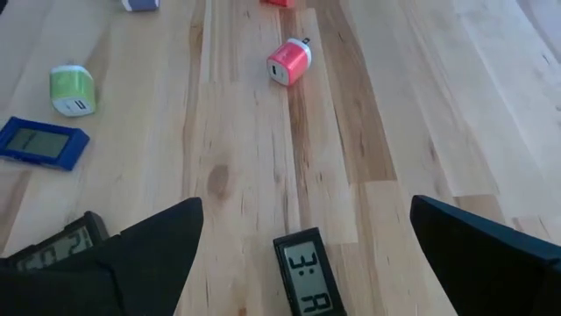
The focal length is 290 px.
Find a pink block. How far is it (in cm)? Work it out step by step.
Position in the image: (287, 61)
Edge pixels: (272, 78), (309, 42)
Size in the image = sqrt((309 - 272)^2 + (78 - 42)^2) = 52 px
True size ≈ 5.0 cm
Distance = focal length * true size / size in the image = 290 * 5.0 / 52 = 27.9 cm
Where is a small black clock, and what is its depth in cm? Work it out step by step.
Position in the image: (301, 285)
Edge pixels: (284, 285), (331, 270)
Size in the image = sqrt((331 - 284)^2 + (285 - 270)^2) = 49 px
True size ≈ 3.5 cm
Distance = focal length * true size / size in the image = 290 * 3.5 / 49 = 20.7 cm
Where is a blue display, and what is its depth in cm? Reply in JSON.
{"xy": [39, 143], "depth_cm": 23.5}
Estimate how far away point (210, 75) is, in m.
0.29
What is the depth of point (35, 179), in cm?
23.4
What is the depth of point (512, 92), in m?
0.30
